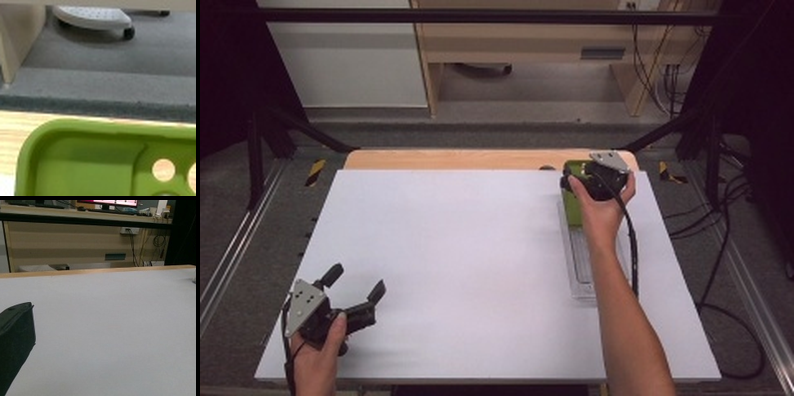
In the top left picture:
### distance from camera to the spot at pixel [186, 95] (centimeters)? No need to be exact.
The camera is 145 cm from the spot at pixel [186, 95].

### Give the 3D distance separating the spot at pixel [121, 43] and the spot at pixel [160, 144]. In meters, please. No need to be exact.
I'd say 1.72 m.

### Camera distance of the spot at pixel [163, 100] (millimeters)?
Roughly 1431 mm from the viewpoint.

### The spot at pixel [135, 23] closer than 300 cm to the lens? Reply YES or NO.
YES

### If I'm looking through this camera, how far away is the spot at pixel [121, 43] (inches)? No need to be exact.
Roughly 72 in.

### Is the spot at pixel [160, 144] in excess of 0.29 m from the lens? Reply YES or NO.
NO

